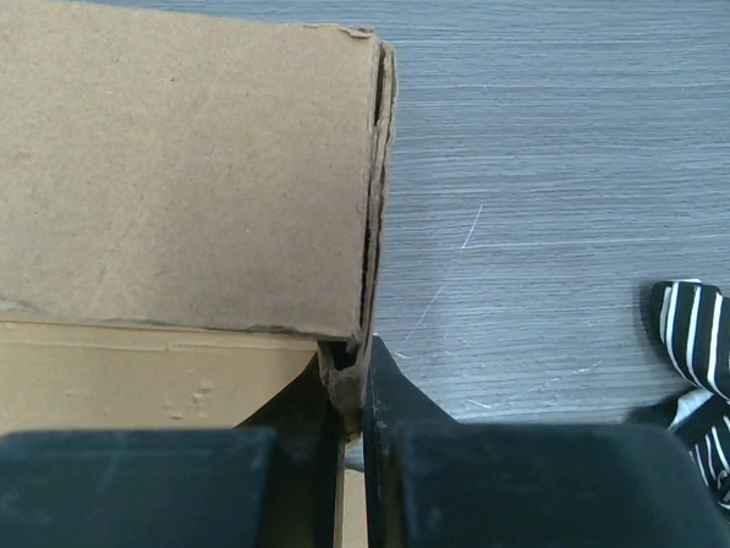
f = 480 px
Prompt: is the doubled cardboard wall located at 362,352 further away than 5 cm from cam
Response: Yep

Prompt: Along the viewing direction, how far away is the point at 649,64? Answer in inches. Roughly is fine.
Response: Roughly 12 in.

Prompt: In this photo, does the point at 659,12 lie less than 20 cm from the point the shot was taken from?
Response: Nope

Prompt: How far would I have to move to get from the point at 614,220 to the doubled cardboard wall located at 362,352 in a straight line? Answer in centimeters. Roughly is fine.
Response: Looks like 24 cm.

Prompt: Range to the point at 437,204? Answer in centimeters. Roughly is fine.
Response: It's 27 cm away.

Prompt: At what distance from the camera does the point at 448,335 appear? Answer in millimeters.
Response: The camera is 255 mm from the point at 448,335.

